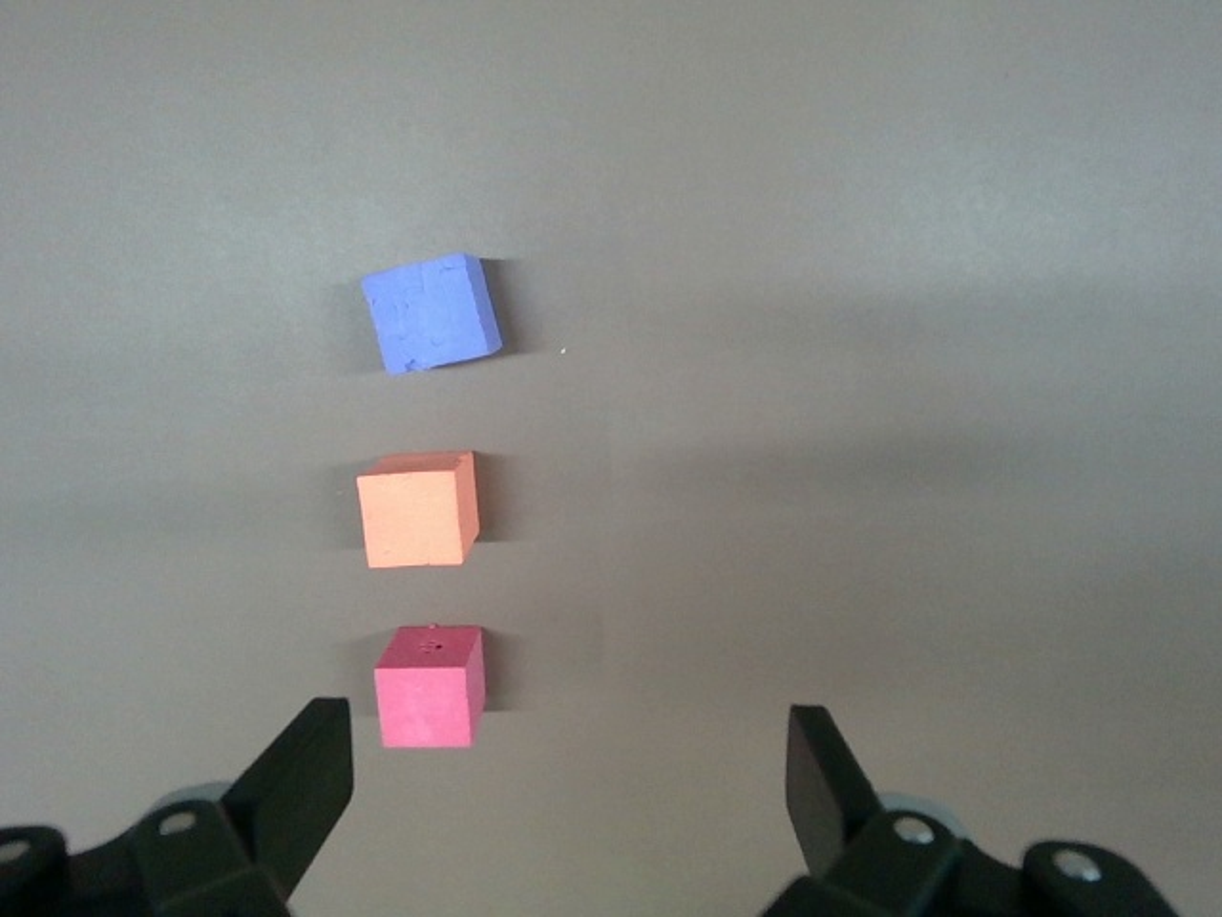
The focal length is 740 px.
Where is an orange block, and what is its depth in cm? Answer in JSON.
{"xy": [417, 514], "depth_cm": 45.0}
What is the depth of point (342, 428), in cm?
50.2
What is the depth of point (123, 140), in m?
0.46
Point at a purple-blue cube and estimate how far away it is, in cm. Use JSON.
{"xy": [434, 314], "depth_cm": 42.8}
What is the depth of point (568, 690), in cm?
54.9
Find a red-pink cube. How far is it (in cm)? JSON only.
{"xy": [428, 688], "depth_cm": 48.3}
